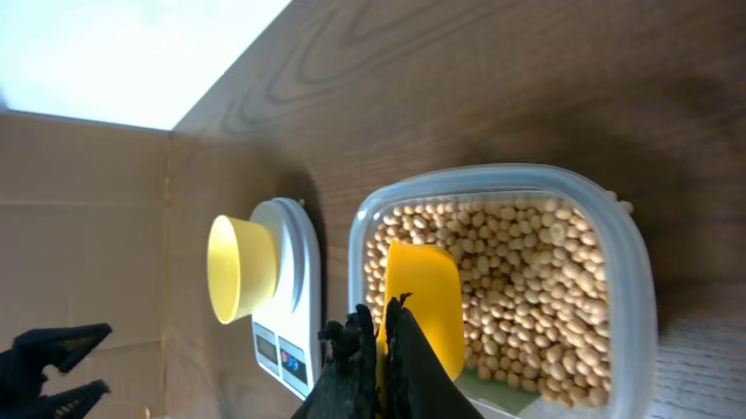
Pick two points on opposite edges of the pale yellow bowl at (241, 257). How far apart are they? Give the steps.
True size ≈ 10.0 cm
Edge pixels: (242, 220), (242, 315)
Size in pixels = 315 - 220 = 95 px
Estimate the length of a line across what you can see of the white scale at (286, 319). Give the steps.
True size ≈ 21.9 cm
Edge pixels: (284, 198), (288, 387)
Size in pixels = sqrt((288 - 284)^2 + (387 - 198)^2) = 189 px
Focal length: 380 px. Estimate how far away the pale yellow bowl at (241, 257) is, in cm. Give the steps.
Distance = focal length * true size / size in pixels = 380 * 10.0 / 95 = 40.0 cm
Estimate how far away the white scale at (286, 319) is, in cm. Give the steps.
Distance = focal length * true size / size in pixels = 380 * 21.9 / 189 = 44.0 cm
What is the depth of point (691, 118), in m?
0.17
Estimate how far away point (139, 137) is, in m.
1.06
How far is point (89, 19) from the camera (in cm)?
53.0
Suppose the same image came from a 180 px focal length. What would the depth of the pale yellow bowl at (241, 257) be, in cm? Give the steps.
Distance = focal length * true size / size in pixels = 180 * 10.0 / 95 = 18.9 cm
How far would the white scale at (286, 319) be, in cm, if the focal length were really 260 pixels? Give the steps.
Distance = focal length * true size / size in pixels = 260 * 21.9 / 189 = 30.1 cm
